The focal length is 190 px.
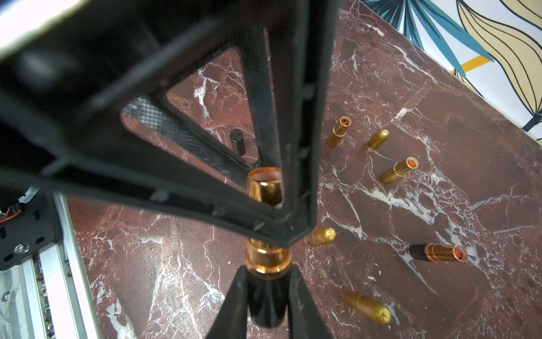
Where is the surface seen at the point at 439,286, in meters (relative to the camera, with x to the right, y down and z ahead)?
(0.232, 0.148, 0.254)

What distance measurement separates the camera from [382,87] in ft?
1.235

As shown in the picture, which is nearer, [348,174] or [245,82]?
[245,82]

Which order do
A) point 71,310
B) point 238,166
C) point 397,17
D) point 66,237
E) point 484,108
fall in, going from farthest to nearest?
point 397,17 → point 484,108 → point 66,237 → point 71,310 → point 238,166

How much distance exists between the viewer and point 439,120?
0.351 m

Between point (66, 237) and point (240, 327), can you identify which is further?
point (66, 237)

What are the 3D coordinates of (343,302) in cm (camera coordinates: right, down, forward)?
(9.9, 16.2, 24.5)

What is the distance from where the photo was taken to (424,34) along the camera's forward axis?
0.431 meters

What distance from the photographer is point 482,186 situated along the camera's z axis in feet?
1.006

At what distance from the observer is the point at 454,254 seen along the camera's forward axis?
0.210 metres

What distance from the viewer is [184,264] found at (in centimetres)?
25.5

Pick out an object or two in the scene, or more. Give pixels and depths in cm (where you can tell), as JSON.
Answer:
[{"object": "lipstick", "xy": [266, 258], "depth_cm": 7.6}, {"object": "black cap", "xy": [237, 142]}]

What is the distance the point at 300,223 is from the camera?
66 millimetres

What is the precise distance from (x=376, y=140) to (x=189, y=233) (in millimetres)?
316

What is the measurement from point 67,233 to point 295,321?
0.352 metres

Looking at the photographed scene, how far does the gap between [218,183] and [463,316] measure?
14.57 inches

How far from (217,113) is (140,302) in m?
0.279

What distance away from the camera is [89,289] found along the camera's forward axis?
0.795 feet
